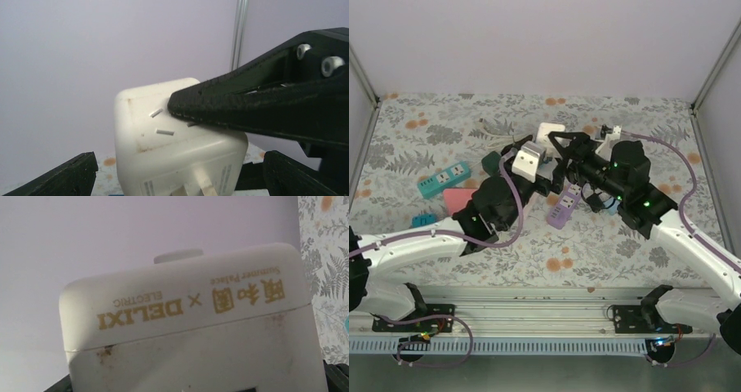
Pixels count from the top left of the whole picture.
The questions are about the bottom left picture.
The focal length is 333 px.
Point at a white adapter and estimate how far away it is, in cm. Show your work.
Location: (187, 341)
Endpoints: (68, 364), (319, 345)
Apparent size = sqrt((319 - 68)^2 + (364 - 345)^2) = 252 px
Real size ≈ 5.6 cm
Distance from the camera = focal length * real size / apparent size = 333 * 5.6 / 252 = 7.4 cm
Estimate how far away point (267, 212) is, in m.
0.85
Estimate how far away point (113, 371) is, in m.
0.07
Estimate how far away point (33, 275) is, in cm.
70.1
